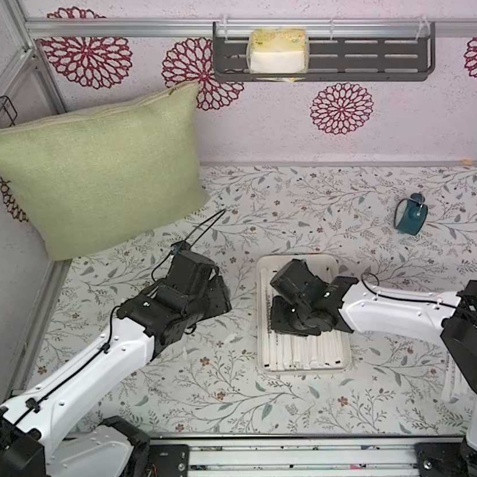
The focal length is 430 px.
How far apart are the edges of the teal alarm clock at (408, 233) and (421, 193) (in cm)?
10.3
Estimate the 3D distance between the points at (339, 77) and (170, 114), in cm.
38.3
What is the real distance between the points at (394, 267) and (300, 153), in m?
0.45
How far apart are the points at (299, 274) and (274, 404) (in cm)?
29.5
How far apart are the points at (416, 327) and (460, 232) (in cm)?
61.9
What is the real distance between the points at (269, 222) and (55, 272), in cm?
55.0
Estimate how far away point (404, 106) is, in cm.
114.8
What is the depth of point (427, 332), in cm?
54.6
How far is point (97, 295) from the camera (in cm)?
97.9
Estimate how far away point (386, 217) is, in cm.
112.7
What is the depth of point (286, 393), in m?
0.84
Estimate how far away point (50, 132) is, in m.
0.78
